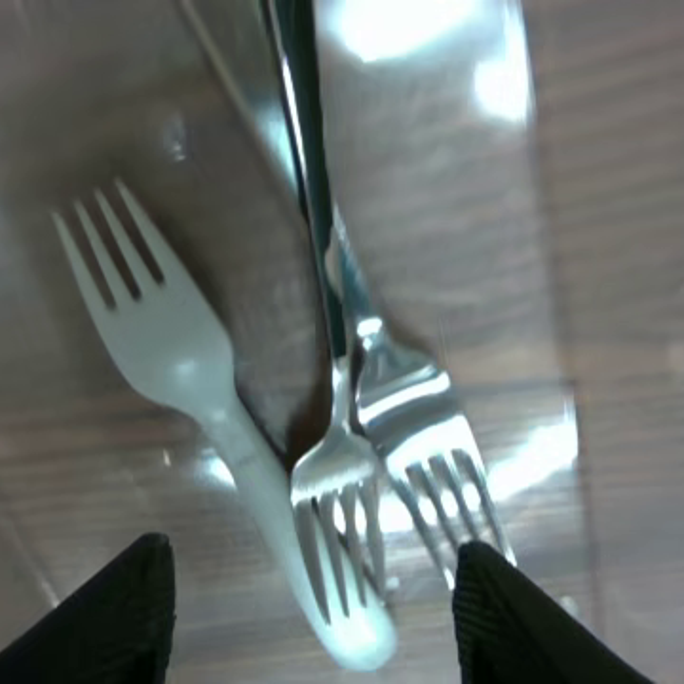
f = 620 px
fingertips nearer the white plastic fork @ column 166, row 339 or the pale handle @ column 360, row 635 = white plastic fork
